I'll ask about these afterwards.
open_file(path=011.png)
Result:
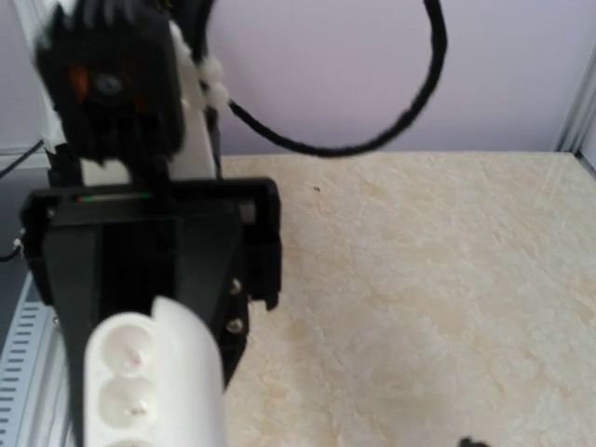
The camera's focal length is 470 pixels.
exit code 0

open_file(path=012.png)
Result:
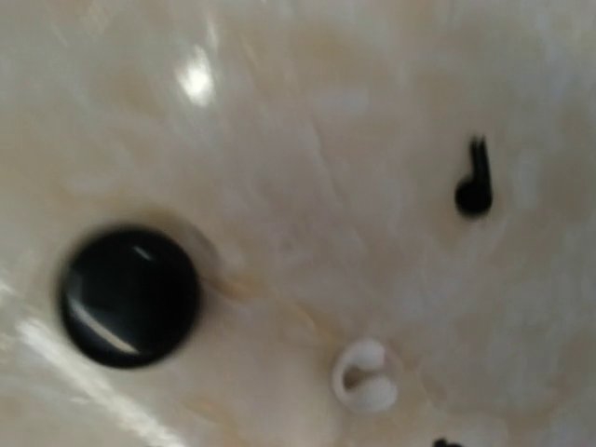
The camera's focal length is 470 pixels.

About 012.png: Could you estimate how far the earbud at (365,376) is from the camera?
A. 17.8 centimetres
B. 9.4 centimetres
A.
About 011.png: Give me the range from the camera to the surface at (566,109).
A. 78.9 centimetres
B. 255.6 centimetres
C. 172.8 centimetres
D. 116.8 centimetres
A.
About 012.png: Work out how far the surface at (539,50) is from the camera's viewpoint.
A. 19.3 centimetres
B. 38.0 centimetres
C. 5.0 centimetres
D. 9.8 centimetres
A.
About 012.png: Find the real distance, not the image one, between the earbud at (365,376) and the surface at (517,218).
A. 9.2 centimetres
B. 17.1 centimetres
A.
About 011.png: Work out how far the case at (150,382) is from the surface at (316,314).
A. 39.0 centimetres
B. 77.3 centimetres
A.
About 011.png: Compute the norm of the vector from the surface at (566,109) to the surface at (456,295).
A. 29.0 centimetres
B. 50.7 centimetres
B.
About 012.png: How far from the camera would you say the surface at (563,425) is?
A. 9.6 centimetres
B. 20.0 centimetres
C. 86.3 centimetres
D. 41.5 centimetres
B.
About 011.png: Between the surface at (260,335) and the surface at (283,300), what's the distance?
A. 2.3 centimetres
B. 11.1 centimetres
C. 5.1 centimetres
C.
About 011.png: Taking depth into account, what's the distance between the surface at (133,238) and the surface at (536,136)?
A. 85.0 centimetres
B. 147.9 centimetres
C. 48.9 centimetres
A.
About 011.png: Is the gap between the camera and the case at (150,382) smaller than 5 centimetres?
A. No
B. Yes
A.
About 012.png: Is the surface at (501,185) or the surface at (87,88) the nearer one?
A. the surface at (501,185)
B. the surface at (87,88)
B.
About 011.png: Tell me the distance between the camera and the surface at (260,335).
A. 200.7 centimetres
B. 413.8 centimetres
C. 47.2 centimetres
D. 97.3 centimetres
C.
